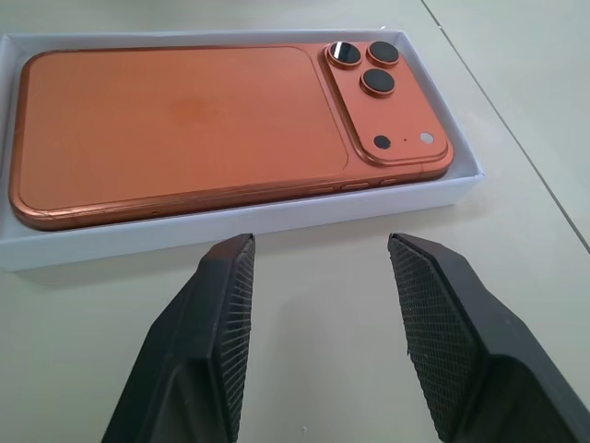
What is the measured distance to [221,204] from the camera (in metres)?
0.138

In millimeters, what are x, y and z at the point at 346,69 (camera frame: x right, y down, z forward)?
(28, -76, 181)

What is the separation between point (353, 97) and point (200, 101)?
0.071 meters

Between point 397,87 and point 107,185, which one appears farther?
point 397,87

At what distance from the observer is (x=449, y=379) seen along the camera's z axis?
0.215 feet

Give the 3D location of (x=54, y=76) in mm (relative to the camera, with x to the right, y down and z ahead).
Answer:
(-98, -60, 149)

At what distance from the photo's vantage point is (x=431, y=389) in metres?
0.073

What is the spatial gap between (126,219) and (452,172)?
0.148 m

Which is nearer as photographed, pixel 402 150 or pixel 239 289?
pixel 239 289

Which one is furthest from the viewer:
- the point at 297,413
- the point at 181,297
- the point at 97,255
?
the point at 97,255

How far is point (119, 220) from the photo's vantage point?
129mm

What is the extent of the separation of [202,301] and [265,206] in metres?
0.072

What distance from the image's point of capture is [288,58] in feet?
0.595

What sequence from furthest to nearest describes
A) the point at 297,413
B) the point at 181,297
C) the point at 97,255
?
the point at 97,255, the point at 297,413, the point at 181,297

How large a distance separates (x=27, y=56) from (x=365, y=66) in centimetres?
16.1

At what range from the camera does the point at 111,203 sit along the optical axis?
12.6 cm

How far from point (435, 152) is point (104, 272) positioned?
0.483 ft

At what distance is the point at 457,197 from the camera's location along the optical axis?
0.571ft

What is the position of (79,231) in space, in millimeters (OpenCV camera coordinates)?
(-70, 3, 120)

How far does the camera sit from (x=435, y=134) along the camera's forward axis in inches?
6.73

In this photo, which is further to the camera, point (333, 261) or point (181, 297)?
point (333, 261)

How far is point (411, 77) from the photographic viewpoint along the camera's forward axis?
0.189 metres

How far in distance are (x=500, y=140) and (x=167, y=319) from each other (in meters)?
0.213
